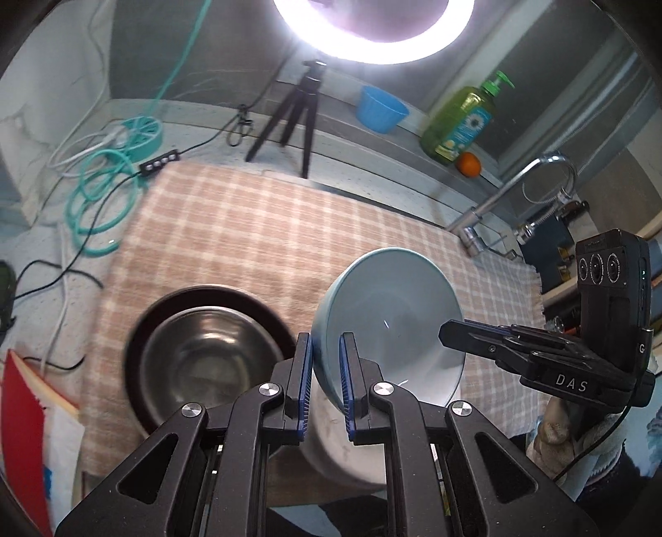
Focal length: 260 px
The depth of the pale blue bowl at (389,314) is 16.3 cm.
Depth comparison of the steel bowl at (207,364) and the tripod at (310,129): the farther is the tripod.
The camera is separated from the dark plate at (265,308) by 19.6 cm.
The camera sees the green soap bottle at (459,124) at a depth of 41.6 cm.
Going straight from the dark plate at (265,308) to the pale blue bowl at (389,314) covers 9.6 cm.
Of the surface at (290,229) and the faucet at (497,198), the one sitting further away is the faucet at (497,198).
